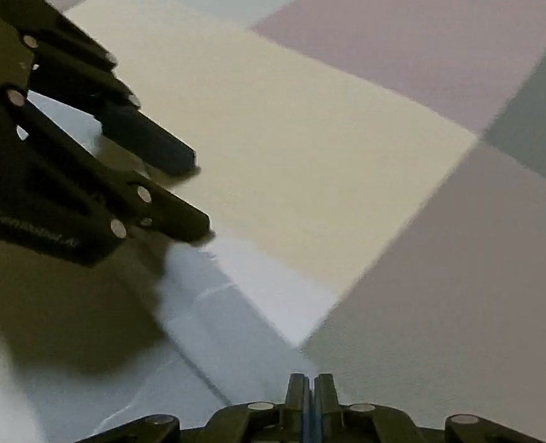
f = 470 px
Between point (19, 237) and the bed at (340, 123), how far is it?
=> approx 7 inches
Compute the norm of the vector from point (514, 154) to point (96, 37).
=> approx 12 inches
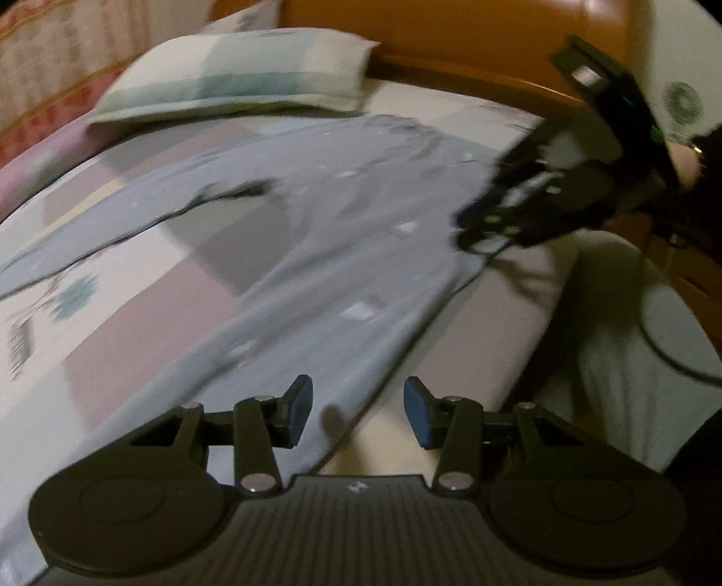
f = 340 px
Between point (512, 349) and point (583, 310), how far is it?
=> approx 6 inches
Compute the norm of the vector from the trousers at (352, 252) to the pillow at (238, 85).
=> approx 21 inches
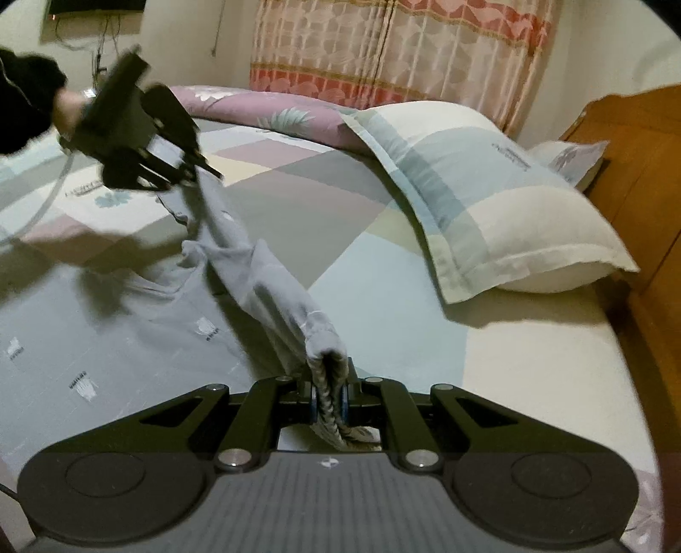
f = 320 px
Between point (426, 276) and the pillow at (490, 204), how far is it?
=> approx 5 inches
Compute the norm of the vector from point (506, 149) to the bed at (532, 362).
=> approx 14 inches
